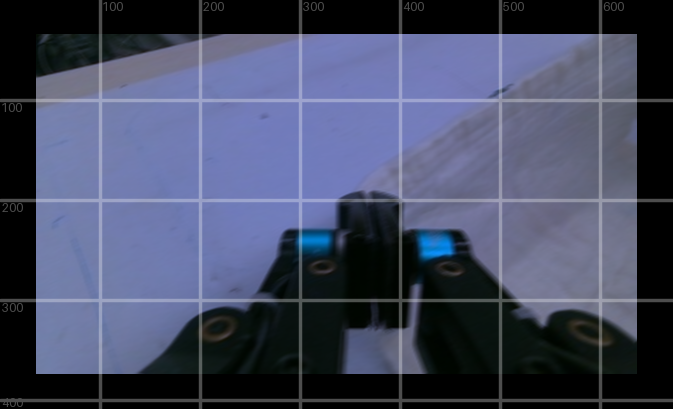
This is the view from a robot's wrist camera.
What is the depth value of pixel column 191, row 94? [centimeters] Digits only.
26.0

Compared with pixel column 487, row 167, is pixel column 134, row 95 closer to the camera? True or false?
false

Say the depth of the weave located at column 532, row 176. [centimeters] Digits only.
22.5

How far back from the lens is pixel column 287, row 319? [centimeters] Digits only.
5.7

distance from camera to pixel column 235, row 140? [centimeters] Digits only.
23.2

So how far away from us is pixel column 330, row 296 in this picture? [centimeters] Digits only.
6.3

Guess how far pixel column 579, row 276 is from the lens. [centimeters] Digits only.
19.2

